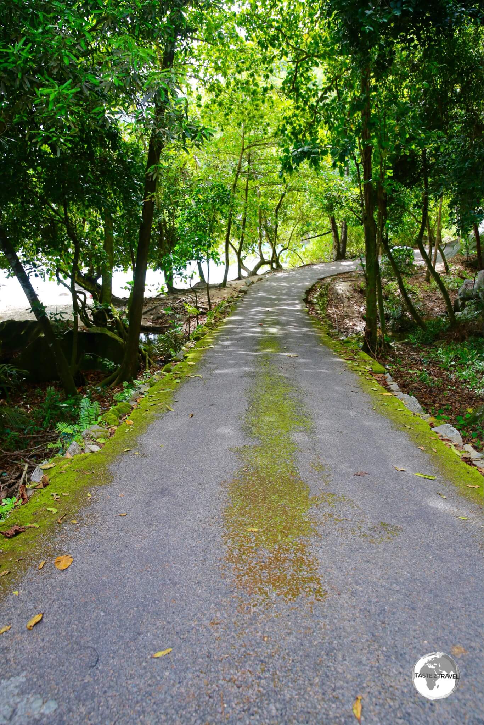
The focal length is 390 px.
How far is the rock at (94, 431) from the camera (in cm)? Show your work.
Edge pixels: (82, 431), (108, 434)
Physical size ≈ 26.8 cm
Size in the image = √((108 - 82)² + (434 - 431)²) = 26 px
Depth = focal length · physical size / size in the image = 390 · 26.8 / 26 = 402.0 cm
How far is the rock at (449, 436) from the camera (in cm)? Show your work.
Edge pixels: (432, 428), (463, 443)
Physical size ≈ 36.3 cm
Size in the image = √((463 - 432)² + (443 - 428)²) = 34 px
Depth = focal length · physical size / size in the image = 390 · 36.3 / 34 = 416.4 cm
